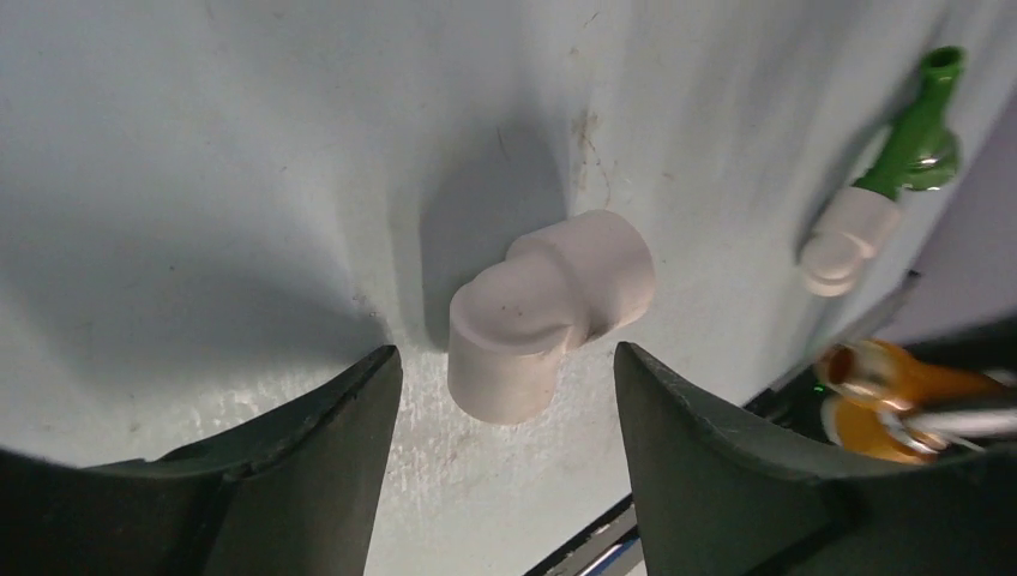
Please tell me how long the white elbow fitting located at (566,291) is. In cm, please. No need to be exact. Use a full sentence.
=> A ruler laid along the white elbow fitting located at (566,291) would read about 7 centimeters.
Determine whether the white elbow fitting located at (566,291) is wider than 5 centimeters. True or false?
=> false
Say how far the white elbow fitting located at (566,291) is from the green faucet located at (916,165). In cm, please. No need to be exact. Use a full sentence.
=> The white elbow fitting located at (566,291) and the green faucet located at (916,165) sit about 31 centimeters from each other.
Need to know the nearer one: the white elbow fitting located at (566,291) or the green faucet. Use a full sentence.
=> Of the white elbow fitting located at (566,291) and the green faucet, the one in front from the camera's view is the white elbow fitting.
